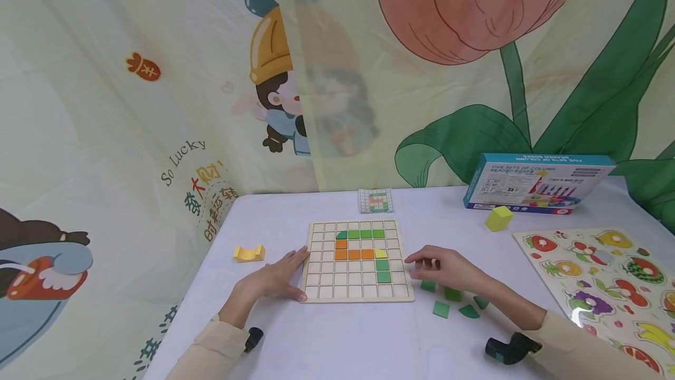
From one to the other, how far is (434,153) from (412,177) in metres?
0.094

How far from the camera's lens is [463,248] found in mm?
535

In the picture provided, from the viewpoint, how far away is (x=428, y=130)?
559mm

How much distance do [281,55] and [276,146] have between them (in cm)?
22.6

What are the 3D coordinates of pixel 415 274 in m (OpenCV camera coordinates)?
(0.140, 0.170, 0.455)

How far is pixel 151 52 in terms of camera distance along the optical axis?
50.5cm

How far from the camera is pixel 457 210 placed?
62.2 cm

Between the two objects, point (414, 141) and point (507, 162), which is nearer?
point (507, 162)

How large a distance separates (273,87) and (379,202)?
0.397 meters

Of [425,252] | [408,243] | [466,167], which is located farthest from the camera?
[466,167]

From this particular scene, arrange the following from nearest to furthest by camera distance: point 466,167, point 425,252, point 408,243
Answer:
point 425,252, point 408,243, point 466,167

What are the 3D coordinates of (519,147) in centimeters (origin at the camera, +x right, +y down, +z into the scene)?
(42.5, -11.1, 58.3)

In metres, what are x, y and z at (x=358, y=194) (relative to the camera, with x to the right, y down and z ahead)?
(0.054, 0.011, 0.697)

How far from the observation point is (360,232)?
59.6 centimetres

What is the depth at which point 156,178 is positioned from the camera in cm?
52.9

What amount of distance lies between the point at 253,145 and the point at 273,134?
64 mm

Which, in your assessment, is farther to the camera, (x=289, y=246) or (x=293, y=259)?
(x=289, y=246)

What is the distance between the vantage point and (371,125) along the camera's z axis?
1.832 feet

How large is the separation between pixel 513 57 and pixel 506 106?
0.340ft

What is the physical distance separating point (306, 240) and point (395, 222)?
0.725 feet

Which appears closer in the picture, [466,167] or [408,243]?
[408,243]

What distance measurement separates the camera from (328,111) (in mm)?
532

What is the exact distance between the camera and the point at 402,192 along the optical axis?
0.685 meters
